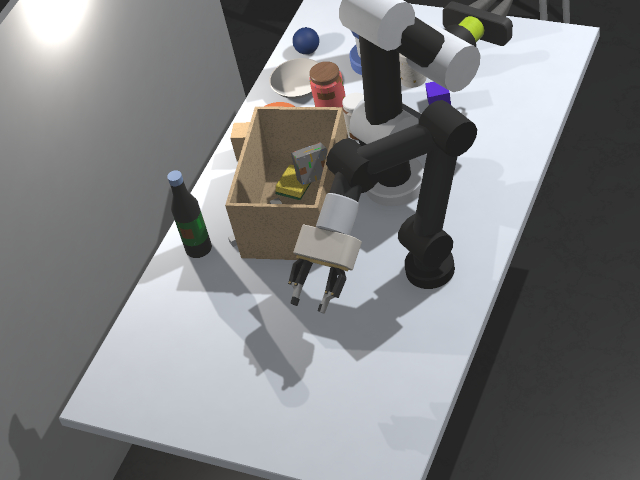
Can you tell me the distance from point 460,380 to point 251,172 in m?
0.690

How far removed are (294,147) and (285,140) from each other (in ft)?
0.092

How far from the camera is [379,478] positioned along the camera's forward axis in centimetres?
274.9

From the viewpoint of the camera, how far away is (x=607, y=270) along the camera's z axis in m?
4.056

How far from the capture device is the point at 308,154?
125.83 inches

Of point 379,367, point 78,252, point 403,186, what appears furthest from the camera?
point 78,252

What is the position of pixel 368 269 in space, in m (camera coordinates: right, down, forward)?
(0.103, 0.063, 3.099)

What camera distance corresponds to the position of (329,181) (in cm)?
310.2

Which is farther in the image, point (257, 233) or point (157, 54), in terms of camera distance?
point (157, 54)

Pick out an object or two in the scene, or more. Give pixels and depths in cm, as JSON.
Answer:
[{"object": "box", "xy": [309, 163], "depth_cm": 320.6}, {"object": "bowl", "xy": [292, 78], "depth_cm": 353.9}]

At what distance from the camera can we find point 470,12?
307.8 cm

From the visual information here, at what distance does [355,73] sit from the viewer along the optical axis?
11.551ft

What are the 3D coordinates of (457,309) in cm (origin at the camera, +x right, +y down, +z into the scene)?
(28.2, 14.3, 298.9)

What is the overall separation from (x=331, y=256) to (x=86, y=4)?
2.994 ft

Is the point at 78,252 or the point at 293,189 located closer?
the point at 293,189

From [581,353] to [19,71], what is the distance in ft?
5.514

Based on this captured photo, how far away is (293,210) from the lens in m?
3.027

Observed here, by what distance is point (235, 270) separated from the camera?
3.158m
